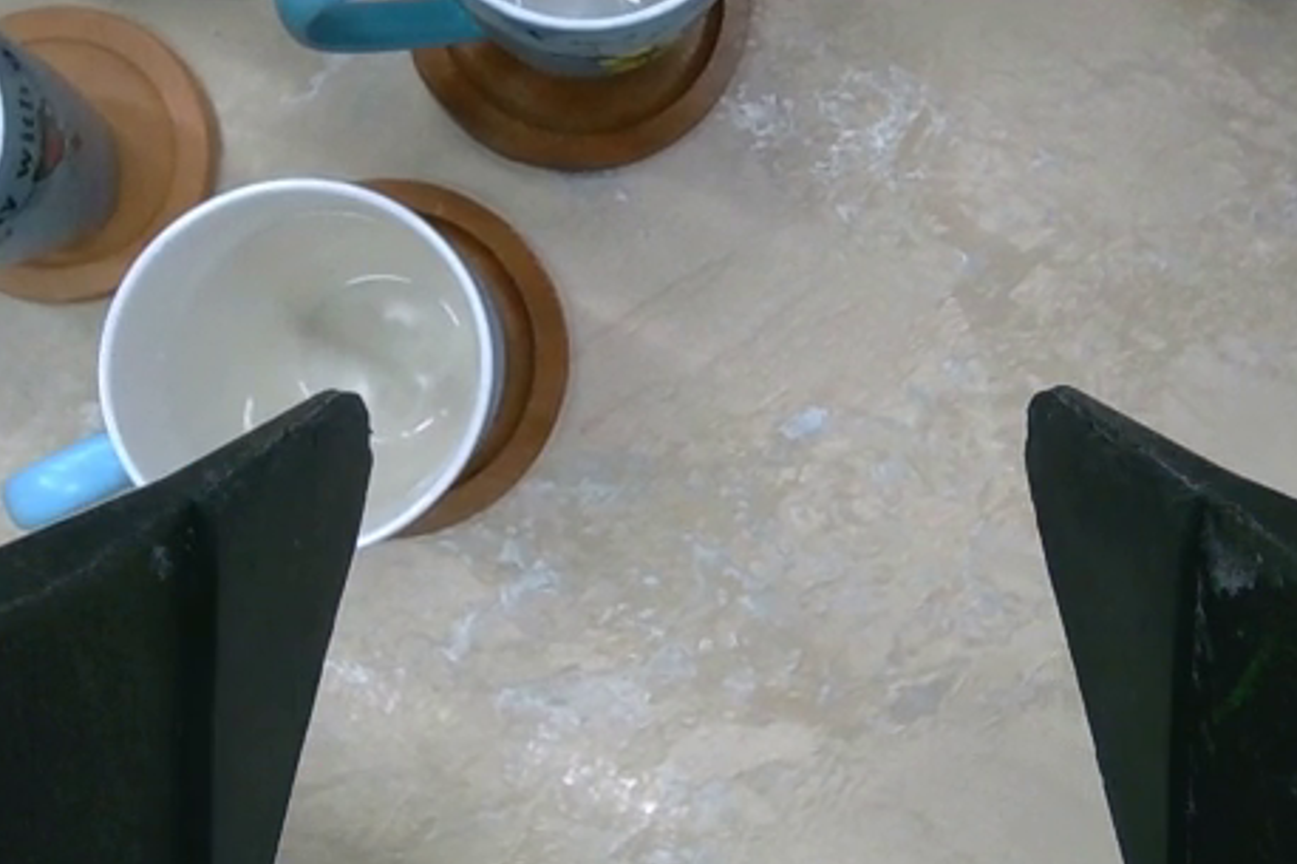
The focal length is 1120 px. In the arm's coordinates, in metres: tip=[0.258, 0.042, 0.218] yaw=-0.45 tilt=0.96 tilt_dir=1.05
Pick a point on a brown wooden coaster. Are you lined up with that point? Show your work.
Brown wooden coaster: at (128, 75)
Where the gripper would land if lowered straight down: (637, 383)
Offset right in the image ≈ -0.157 m
Offset up in the image ≈ 0.094 m
Image right, in the arm's axes = (cos(yaw), sin(yaw)) = (cos(-0.45), sin(-0.45)) = (0.900, -0.435)
Image up, in the arm's axes = (-sin(yaw), cos(yaw)) = (0.435, 0.900)
Move = offset right × image right + offset up × image up = -0.157 × (0.900, -0.435) + 0.094 × (0.435, 0.900) = (-0.100, 0.153) m
Target = tip + move = (0.258, 0.042) + (-0.100, 0.153) = (0.158, 0.195) m
Distance to move = √((-0.100)² + 0.153²) = 0.183 m
Lined up (within 0.02 m)? 0.183 ≥ 0.02, so no
